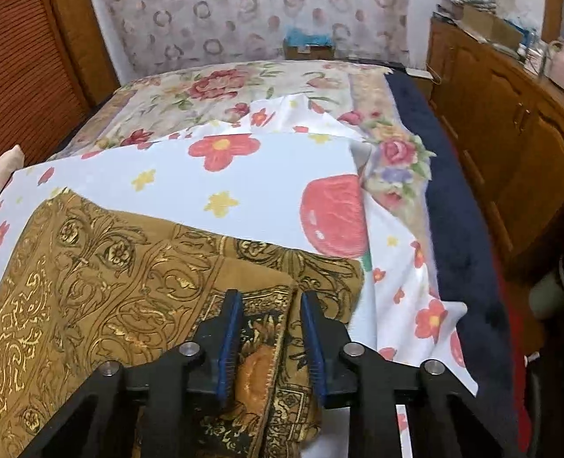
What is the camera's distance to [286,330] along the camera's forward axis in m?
0.107

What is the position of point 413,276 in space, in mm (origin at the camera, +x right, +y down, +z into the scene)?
(215, 76, 403)

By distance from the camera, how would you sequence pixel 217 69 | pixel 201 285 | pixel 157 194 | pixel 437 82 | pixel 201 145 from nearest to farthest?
1. pixel 201 285
2. pixel 157 194
3. pixel 201 145
4. pixel 217 69
5. pixel 437 82

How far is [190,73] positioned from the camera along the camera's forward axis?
111.7 cm

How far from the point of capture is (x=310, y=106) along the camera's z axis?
615 mm

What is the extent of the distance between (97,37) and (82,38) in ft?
0.794

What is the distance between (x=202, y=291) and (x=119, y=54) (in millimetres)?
2348

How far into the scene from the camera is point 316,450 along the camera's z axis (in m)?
0.094

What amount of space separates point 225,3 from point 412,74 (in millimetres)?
1310

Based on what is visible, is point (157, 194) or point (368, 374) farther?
point (157, 194)

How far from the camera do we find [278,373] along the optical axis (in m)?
0.097

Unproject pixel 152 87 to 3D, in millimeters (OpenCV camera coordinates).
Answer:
(-599, -662, 1045)

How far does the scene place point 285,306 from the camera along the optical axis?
110 millimetres

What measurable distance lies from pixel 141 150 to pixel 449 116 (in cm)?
168.0

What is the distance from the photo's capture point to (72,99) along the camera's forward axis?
911mm

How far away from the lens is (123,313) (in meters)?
0.115

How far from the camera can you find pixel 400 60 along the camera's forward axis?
1.464 meters

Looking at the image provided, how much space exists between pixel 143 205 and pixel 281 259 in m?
0.134

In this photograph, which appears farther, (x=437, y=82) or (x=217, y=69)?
(x=437, y=82)

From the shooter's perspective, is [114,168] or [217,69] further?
[217,69]

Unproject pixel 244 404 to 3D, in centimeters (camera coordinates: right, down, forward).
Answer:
(-1.3, 6.5, 8.5)

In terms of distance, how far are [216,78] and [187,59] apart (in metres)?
0.956

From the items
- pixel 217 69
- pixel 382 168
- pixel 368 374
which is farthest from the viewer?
pixel 217 69
